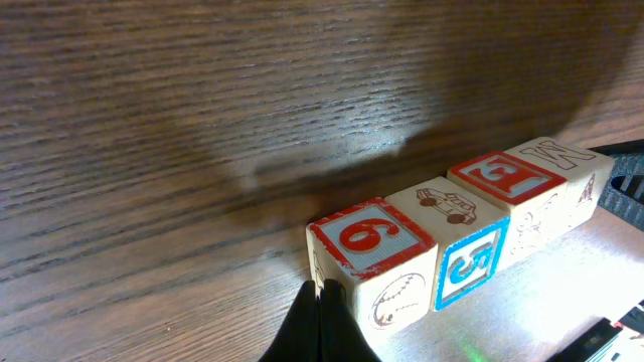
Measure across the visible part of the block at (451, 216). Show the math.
True span ≈ 4.1 cm
Edges: (435, 178), (480, 285)
Apparent span = sqrt((480 - 435)^2 + (285 - 178)^2) = 116 px
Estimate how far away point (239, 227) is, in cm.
9.4
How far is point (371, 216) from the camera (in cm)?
10.6
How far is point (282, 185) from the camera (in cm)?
9.5
